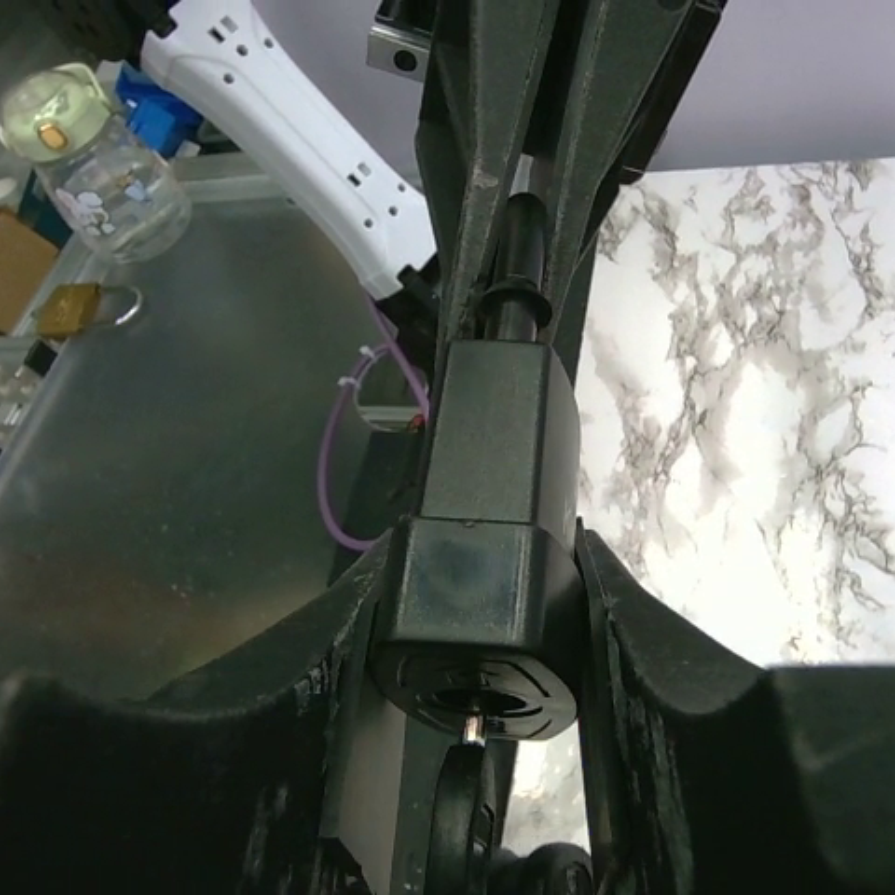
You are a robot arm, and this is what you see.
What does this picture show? It shows a close view of a black robot gripper grasping a black object, with a grey surface on one side and a marble-patterned one on the other.
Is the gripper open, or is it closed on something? The gripper is closed on a black object held between its two jaws.
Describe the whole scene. A black gripper holds a dark, blocky object in the middle of the view, with a white and black robot arm behind it. On the left is a dull grey surface with a clear bottle with a pale green lid, a brass-coloured padlock and a loop of purple cable. On the right is a white surface with a grey marble pattern.
